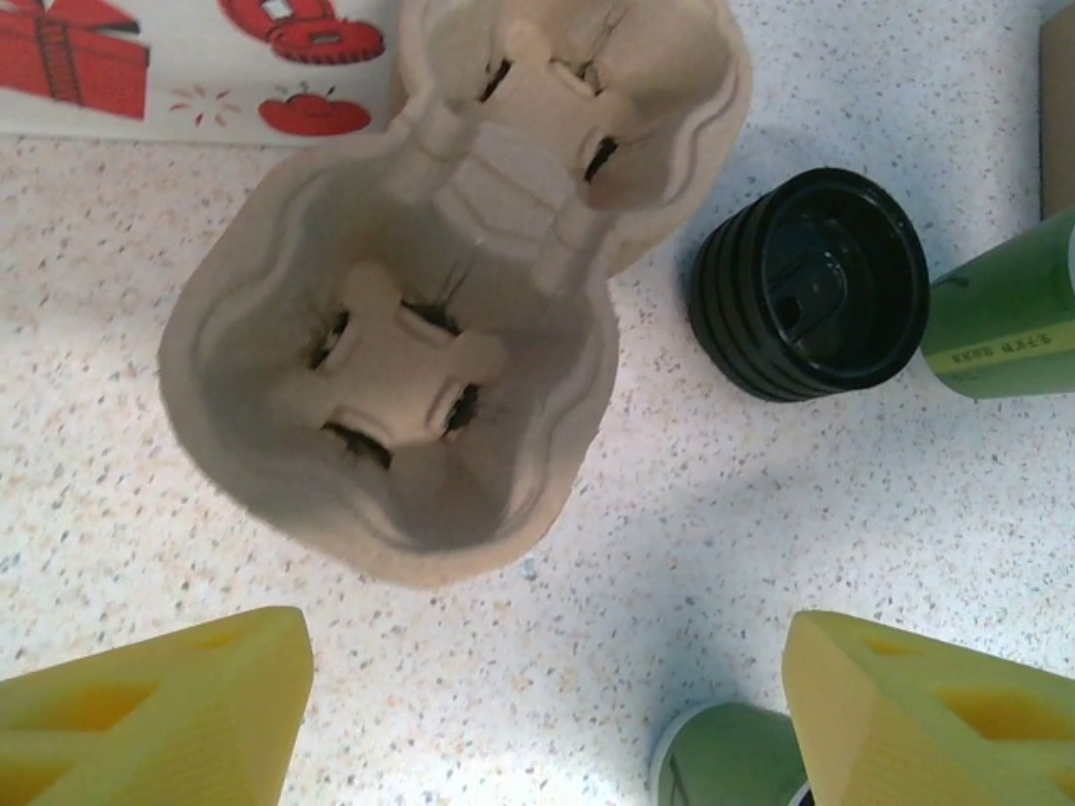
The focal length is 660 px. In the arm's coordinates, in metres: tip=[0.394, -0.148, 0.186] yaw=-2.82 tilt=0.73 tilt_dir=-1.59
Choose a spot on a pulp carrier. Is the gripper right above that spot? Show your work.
Pulp carrier: at (405, 336)
Where the gripper would land: (463, 597)
Error right in the picture ~ -0.015 m
Error up in the picture ~ 0.076 m
Picture right, in the arm's axes = (cos(yaw), sin(yaw)) = (cos(-2.82), sin(-2.82)) = (-0.949, -0.316)
Picture up, in the arm's axes = (-sin(yaw), cos(yaw)) = (0.316, -0.949)
Move = error right * picture right + error up * picture up = -0.015 * (-0.949, -0.316) + 0.076 * (0.316, -0.949) = (0.038, -0.067) m
Goal = tip + move = (0.394, -0.148) + (0.038, -0.067) = (0.432, -0.215) m
Distance to move = sqrt(0.038**2 + (-0.067)**2) = 0.077 m
Lined up (within 0.02 m)? 0.077 >= 0.02, so no
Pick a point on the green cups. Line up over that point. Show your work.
Green cups: at (1008, 309)
Where the gripper would land: (463, 597)
Error right in the picture ~ 0.230 m
Error up in the picture ~ 0.107 m
Picture right, in the arm's axes = (cos(yaw), sin(yaw)) = (cos(-2.82), sin(-2.82)) = (-0.949, -0.316)
Picture up, in the arm's axes = (-sin(yaw), cos(yaw)) = (0.316, -0.949)
Move = error right * picture right + error up * picture up = 0.230 * (-0.949, -0.316) + 0.107 * (0.316, -0.949) = (-0.184, -0.174) m
Goal = tip + move = (0.394, -0.148) + (-0.184, -0.174) = (0.210, -0.322) m
Distance to move = sqrt((-0.184)**2 + (-0.174)**2) = 0.253 m
Lined up to begin with (within 0.02 m)? 0.253 >= 0.02, so no
